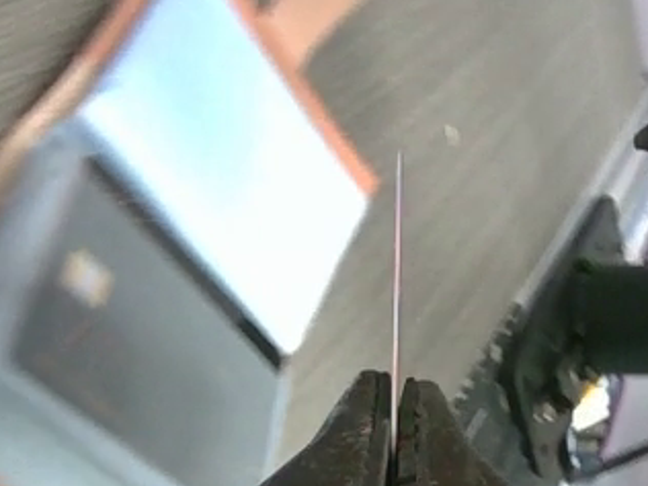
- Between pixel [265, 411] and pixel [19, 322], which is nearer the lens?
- Pixel [19, 322]
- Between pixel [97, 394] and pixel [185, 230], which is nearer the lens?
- Pixel [97, 394]
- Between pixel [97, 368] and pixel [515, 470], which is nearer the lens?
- Pixel [97, 368]
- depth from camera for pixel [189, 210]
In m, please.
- 0.225 m
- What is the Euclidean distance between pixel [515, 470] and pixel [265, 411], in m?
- 0.219 m
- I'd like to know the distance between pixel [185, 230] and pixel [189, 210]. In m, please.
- 0.007 m
